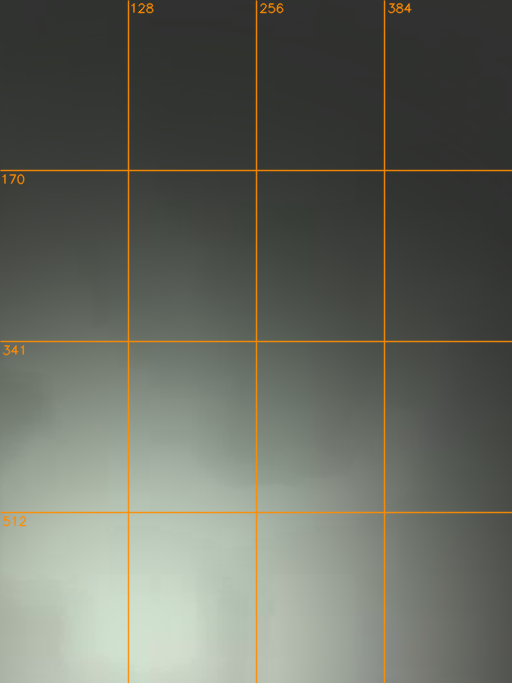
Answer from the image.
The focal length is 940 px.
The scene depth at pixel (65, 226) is 0.246 m.
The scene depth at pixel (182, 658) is 0.260 m.
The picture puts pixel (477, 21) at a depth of 0.272 m.
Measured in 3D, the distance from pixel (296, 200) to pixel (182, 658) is 0.136 m.
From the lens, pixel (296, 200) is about 0.261 m away.
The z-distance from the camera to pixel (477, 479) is 0.279 m.
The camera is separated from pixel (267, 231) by 0.260 m.
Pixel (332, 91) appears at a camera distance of 0.262 m.
